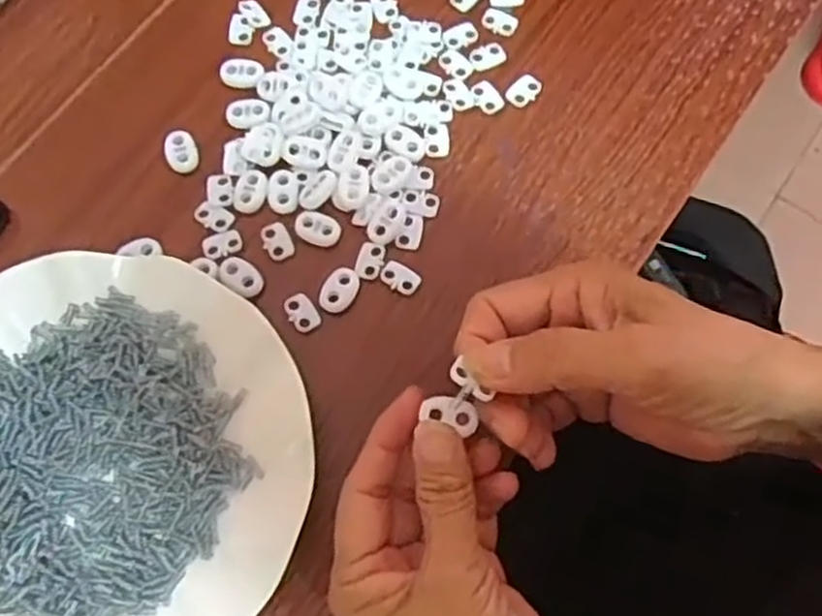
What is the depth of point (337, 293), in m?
0.367
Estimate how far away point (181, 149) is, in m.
0.391
